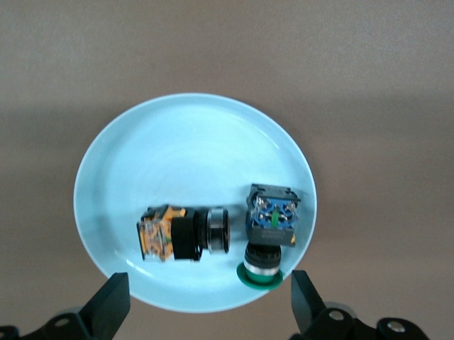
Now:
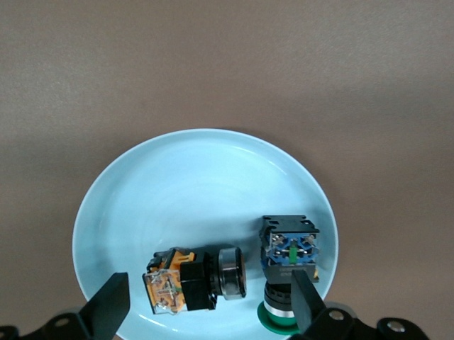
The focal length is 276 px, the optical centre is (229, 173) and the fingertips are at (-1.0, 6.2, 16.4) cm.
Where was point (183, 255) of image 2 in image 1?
[175, 211]
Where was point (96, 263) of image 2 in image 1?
[95, 212]
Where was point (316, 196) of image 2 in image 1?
[303, 172]
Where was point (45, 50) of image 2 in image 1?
[63, 1]
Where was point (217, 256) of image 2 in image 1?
[206, 215]
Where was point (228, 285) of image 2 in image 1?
[213, 240]
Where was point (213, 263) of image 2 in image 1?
[201, 220]
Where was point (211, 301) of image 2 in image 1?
[197, 253]
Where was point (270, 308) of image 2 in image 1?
[249, 266]
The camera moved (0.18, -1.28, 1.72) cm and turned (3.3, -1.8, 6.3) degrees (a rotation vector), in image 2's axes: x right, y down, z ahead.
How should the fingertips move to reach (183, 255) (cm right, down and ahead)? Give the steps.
Match in image 1: (175, 211)
Lens distortion: small
Corrected for the turn = (175, 211) rotated by (-3.3, 1.8, -6.3) degrees = (189, 232)
Parallax in y = 232 - 255 = -23 px
Pixels from centre = 232 - 173 = 59 px
Depth = (focal length * move down - pixels from centre * move ahead) / parallax = (276 * (-1.28) - 59 * 1.72) / (-23) = (-353.28 - 101.48) / (-23) = -454.76 / (-23) = 19.8 cm
Right of the camera = (x - centre x) * depth / focal length = (183 - 229) * 19.8 / 276 = -3.3 cm
Down from the camera = (y - centre y) * depth / focal length = (255 - 173) * 19.8 / 276 = 5.9 cm
Offset = (right, down, depth) - fingertips = (-3.3, 5.9, 19.8) - (-1.0, 6.2, 16.4) = (-2.3, -0.3, 3.4) cm
Is that point where the fingertips would close? no
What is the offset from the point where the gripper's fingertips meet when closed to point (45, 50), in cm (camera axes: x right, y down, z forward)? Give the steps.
Match in image 1: (63, 1)
Lens distortion: small, but the point shifts too little to triangulate reliably
Depth ~ 17.3 cm
Right of the camera ~ -11.7 cm
Down from the camera ~ -7.8 cm
Offset = (right, down, depth) - fingertips = (-11.7, -7.8, 17.3) - (-1.0, 6.2, 16.4) = (-10.7, -14.0, 0.9) cm
Is that point where the fingertips would close? no
